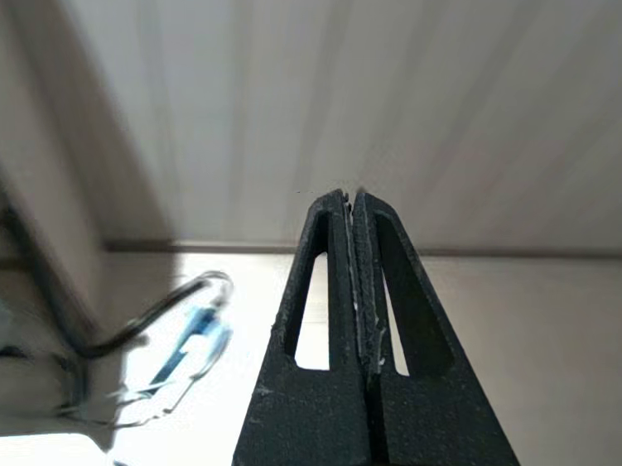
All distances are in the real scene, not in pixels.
distance pixel <223, 163> to pixel <309, 47>	33.9 cm
depth of pixel <223, 163>	102.5 cm
more distant: pixel <309, 47> or pixel <189, 336>	pixel <189, 336>
greater camera distance (pixel <575, 265>, pixel <610, 138>)	pixel <575, 265>
pixel <321, 144> vs pixel <580, 460> nearer	pixel <321, 144>
real distance pixel <580, 460> to pixel <575, 265>	47.0 cm
